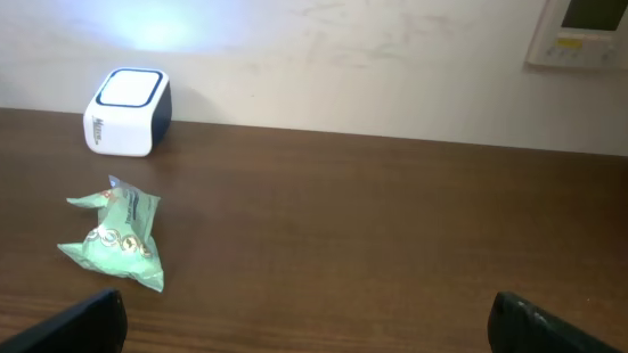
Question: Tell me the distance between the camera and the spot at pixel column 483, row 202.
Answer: 0.476m.

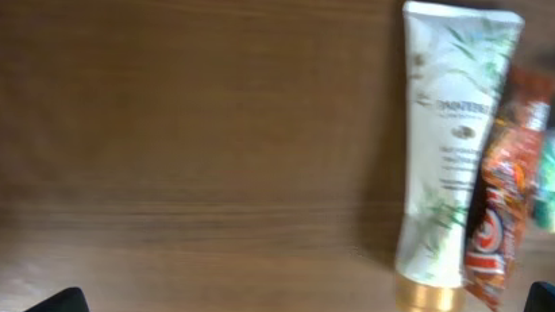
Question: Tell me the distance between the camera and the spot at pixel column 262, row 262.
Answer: 0.342m.

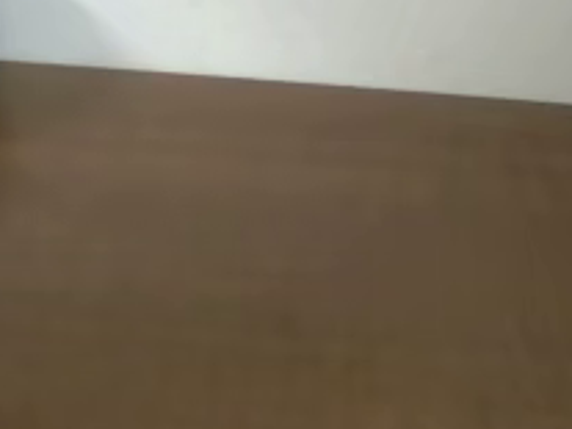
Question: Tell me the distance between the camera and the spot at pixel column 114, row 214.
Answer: 0.466m.

